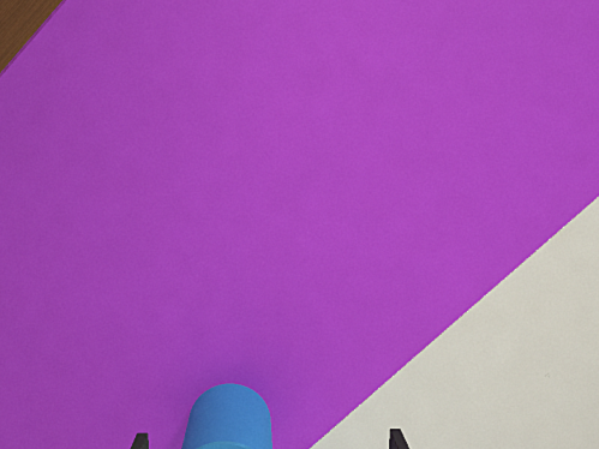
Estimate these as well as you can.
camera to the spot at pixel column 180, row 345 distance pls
That's 23.6 cm.
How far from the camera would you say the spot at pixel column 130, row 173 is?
Roughly 22.3 cm.
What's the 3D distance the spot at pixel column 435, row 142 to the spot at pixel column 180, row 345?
That's roughly 14.4 cm.
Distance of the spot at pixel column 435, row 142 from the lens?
I'd say 23.2 cm.
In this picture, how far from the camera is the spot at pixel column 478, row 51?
22.8 cm.
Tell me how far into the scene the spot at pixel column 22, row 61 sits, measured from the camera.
The depth is 21.2 cm.
